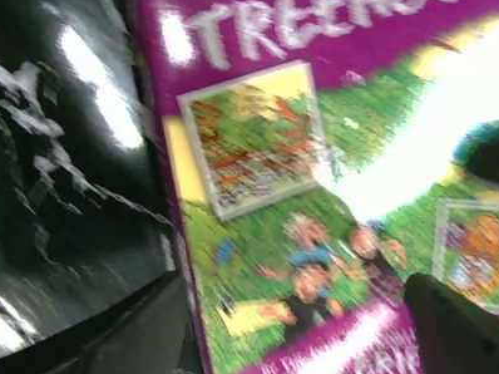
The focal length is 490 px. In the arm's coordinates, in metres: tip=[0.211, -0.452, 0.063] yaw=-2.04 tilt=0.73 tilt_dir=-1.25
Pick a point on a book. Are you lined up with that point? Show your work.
Book: at (332, 58)
Spot straight below the gripper: (278, 265)
Offset right in the picture ≈ 0.019 m
Offset up in the picture ≈ 0.064 m
Picture right, in the arm's axes = (cos(yaw), sin(yaw)) = (cos(-2.04), sin(-2.04)) = (-0.452, -0.892)
Picture up, in the arm's axes = (-sin(yaw), cos(yaw)) = (0.892, -0.452)
Move = offset right × picture right + offset up × picture up = 0.019 × (-0.452, -0.892) + 0.064 × (0.892, -0.452) = (0.049, -0.046) m
Goal = tip + move = (0.211, -0.452) + (0.049, -0.046) = (0.260, -0.498) m
Length of the move = √(0.049² + (-0.046)²) = 0.067 m
Lined up (within 0.02 m)? 0.067 ≥ 0.02, so no
